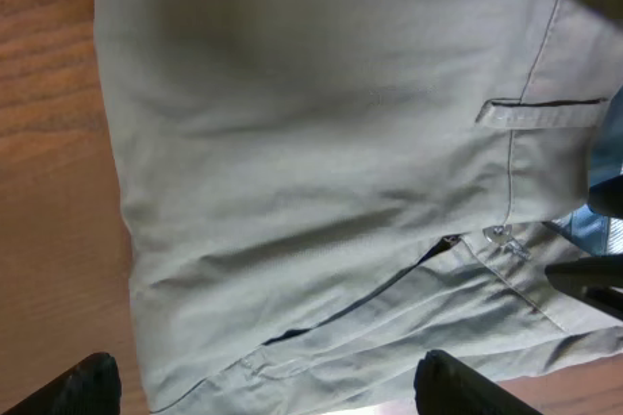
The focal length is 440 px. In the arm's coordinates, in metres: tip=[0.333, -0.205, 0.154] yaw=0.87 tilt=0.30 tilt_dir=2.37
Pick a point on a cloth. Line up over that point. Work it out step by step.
Cloth: pixel (310, 91)
Where the gripper would land: (262, 257)
Gap right in the image ≈ 0.019 m
Gap up in the image ≈ 0.071 m
Image right, in the arm's axes = (cos(yaw), sin(yaw)) = (cos(0.87), sin(0.87)) = (0.645, 0.764)
Image up, in the arm's axes = (-sin(yaw), cos(yaw)) = (-0.764, 0.645)
Move = gap right · image right + gap up · image up = 0.019 · (0.645, 0.764) + 0.071 · (-0.764, 0.645) = (-0.042, 0.060) m
Goal = tip + move = (0.333, -0.205) + (-0.042, 0.060) = (0.291, -0.145) m
Length of the move = √((-0.042)² + 0.060²) = 0.073 m
Lined up already (within 0.02 m)? 0.073 ≥ 0.02, so no
